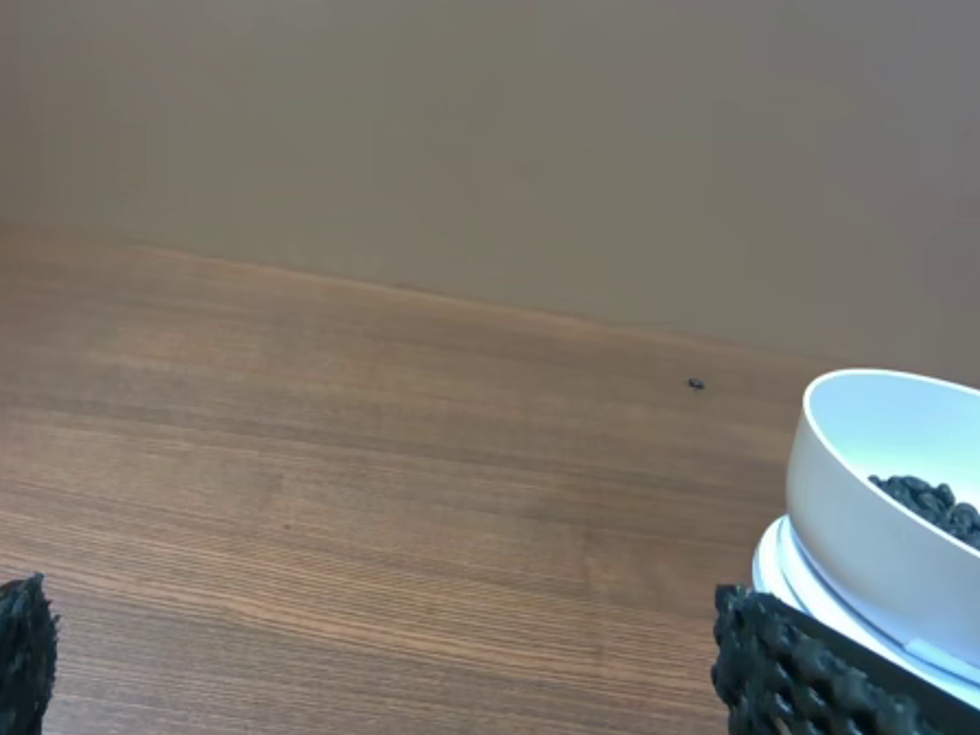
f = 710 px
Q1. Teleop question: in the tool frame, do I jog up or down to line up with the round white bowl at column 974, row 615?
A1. down

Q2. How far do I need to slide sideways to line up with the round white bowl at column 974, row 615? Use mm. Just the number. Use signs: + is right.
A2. 198

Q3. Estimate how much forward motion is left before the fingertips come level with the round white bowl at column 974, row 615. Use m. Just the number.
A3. 0.111

